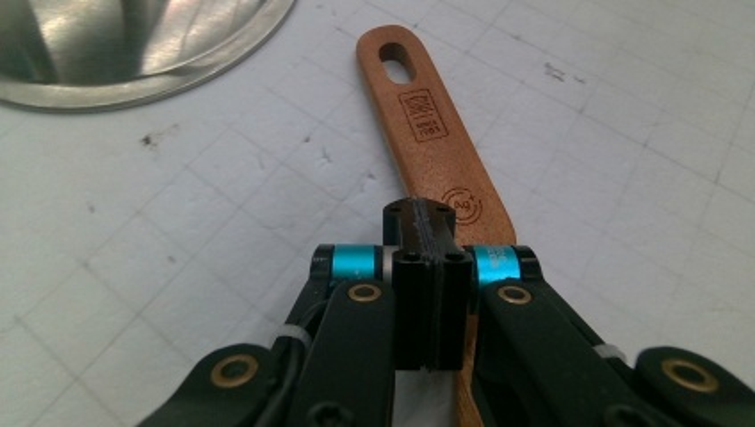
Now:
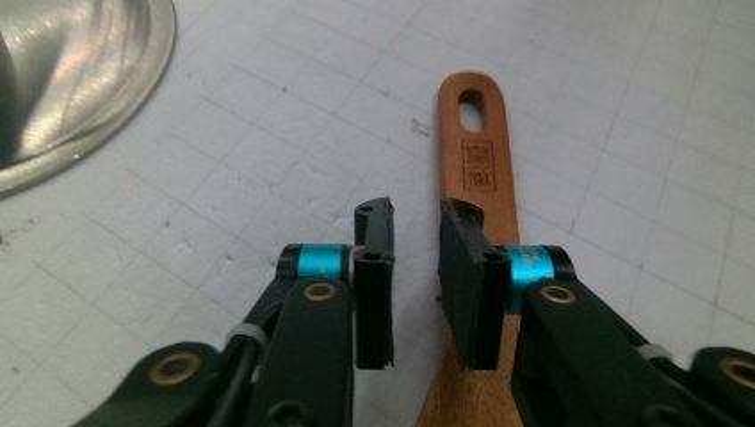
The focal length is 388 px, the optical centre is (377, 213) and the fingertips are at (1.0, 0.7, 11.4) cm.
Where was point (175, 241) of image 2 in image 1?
[316, 156]
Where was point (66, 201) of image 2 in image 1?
[208, 111]
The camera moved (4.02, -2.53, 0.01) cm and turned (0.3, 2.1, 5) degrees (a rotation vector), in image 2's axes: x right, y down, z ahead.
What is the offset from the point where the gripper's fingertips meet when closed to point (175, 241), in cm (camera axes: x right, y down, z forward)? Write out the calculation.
In image 1: (316, 156)
Lens distortion: small
Without the rotation = (316, 156) rotated by (-0.3, -2.1, -5) degrees = (297, 164)
Disparity in x = 297 − 175 = 122 px
Pixels from centre = 297 − 377 = -80 px
Depth = (focal length × move right − pixels from centre × move ahead) ÷ disparity = (388 × 4.02 − (-80) × 0.01) ÷ 122 = (1559.76 − (-0.8)) ÷ 122 = 1560.56 ÷ 122 = 12.8 cm
Right of the camera = (x − centre x) × depth ÷ focal length = (175 − 377) × 12.8 ÷ 388 = -6.7 cm
Down from the camera = (y − centre y) × depth ÷ focal length = (241 − 213) × 12.8 ÷ 388 = 0.9 cm
From the fingertips = (right, down, depth) − fingertips = (-6.7, 0.9, 12.8) − (1.0, 0.7, 11.4) = (-7.7, 0.2, 1.4) cm
Would the fingertips close on that exact spot? no
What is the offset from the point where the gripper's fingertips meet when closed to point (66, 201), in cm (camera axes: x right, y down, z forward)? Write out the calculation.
In image 1: (208, 111)
Lens distortion: small
Without the rotation = (208, 111) rotated by (-0.3, -2.1, -5) degrees = (183, 127)
Disparity in x = 183 − 66 = 117 px
Pixels from centre = 183 − 377 = -194 px
Depth = (focal length × move right − pixels from centre × move ahead) ÷ disparity = (388 × 4.02 − (-194) × 0.01) ÷ 117 = (1559.76 − (-1.94)) ÷ 117 = 1561.7 ÷ 117 = 13.3 cm
Right of the camera = (x − centre x) × depth ÷ focal length = (66 − 377) × 13.3 ÷ 388 = -10.7 cm
Down from the camera = (y − centre y) × depth ÷ focal length = (201 − 213) × 13.3 ÷ 388 = -0.4 cm
From the fingertips = (right, down, depth) − fingertips = (-10.7, -0.4, 13.3) − (1.0, 0.7, 11.4) = (-11.7, -1.1, 1.9) cm
Would the fingertips close on that exact spot? no
